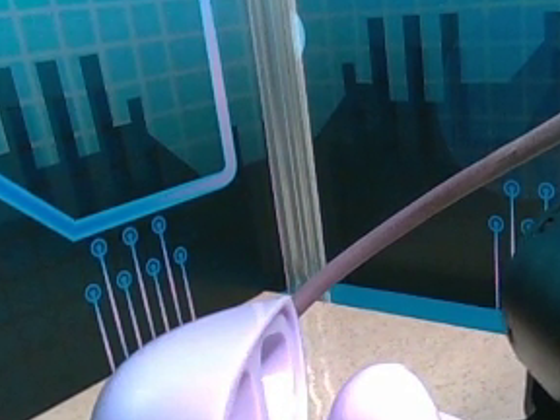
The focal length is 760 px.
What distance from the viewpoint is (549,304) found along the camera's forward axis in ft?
0.505

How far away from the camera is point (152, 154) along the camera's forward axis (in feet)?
2.581

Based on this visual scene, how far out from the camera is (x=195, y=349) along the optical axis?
2.78 inches

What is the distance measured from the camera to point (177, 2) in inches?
31.44

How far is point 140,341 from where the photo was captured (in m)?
0.786

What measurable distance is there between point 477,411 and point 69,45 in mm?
474

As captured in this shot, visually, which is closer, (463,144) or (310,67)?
(463,144)

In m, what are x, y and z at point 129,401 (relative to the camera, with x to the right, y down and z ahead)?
(-0.013, 0.016, 0.065)

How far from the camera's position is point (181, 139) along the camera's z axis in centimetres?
81.3

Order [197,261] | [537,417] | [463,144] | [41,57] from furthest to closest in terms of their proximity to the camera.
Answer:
1. [197,261]
2. [463,144]
3. [41,57]
4. [537,417]

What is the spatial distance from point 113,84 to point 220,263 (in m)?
0.226

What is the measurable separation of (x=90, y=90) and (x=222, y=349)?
2.267 ft

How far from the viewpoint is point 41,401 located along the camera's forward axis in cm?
70.3

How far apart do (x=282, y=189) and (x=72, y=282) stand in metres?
0.286

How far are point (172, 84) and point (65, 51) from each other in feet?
0.390

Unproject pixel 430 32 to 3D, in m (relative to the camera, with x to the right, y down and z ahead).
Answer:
(0.151, -0.176, 0.766)

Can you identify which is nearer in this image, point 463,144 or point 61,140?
point 61,140

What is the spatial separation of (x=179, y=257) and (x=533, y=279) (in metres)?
0.675

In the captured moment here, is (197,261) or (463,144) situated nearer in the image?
(463,144)

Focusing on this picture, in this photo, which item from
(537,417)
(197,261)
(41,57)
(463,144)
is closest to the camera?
(537,417)

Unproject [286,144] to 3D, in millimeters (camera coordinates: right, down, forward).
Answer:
(10, -73, 896)

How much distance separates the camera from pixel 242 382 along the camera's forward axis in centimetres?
7.1

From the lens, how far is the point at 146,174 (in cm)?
78.2
